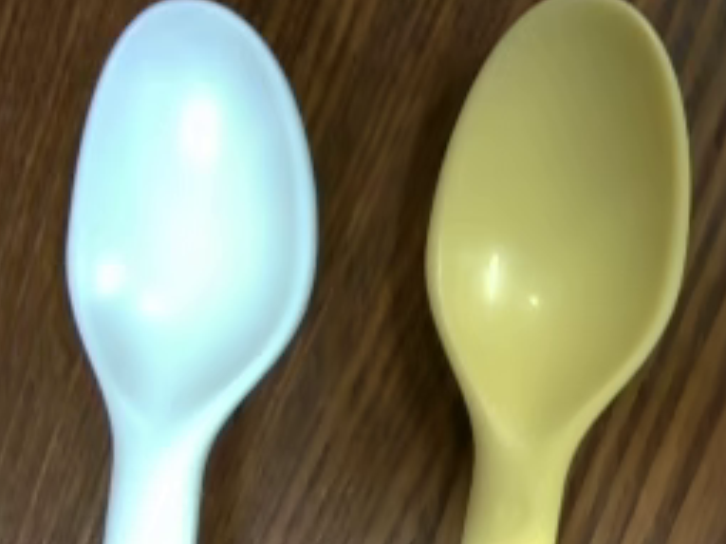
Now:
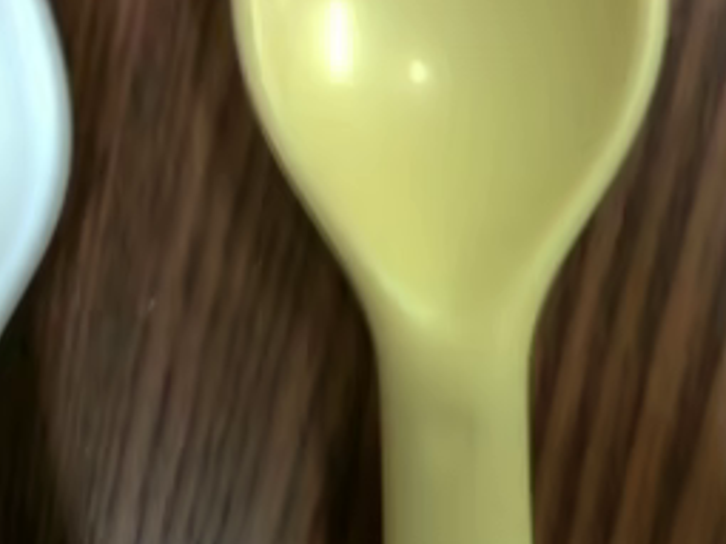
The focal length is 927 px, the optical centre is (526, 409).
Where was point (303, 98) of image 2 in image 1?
[458, 296]
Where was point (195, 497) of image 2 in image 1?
[326, 529]
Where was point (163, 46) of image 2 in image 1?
[372, 246]
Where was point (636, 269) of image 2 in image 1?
[641, 428]
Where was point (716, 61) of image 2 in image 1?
[708, 310]
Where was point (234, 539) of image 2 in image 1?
out of view
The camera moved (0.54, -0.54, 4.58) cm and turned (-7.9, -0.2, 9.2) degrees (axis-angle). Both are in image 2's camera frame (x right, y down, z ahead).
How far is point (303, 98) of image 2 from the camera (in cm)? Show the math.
In image 1: (458, 296)
Lens distortion: small
Without the rotation = (458, 296) rotated by (7.9, 0.2, -9.2) degrees = (431, 176)
Shift in x = 431 - 303 = 128 px
Pixels from centre = 431 - 526 = -95 px
Depth = (focal length · move right - pixels from centre · move ahead) / shift = (927 · 0.54 - (-95) · 4.58) / 128 = (500.58 - (-435.1)) / 128 = 935.68 / 128 = 7.3 cm
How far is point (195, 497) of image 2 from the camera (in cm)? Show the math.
In image 1: (326, 529)
Lens distortion: small
Without the rotation = (326, 529) rotated by (7.9, 0.2, -9.2) degrees = (343, 431)
Shift in x = 343 - 195 = 148 px
Pixels from centre = 343 - 526 = -183 px
Depth = (focal length · move right - pixels from centre · move ahead) / shift = (927 · 0.54 - (-183) · 4.58) / 148 = (500.58 - (-838.14)) / 148 = 1338.72 / 148 = 9.0 cm
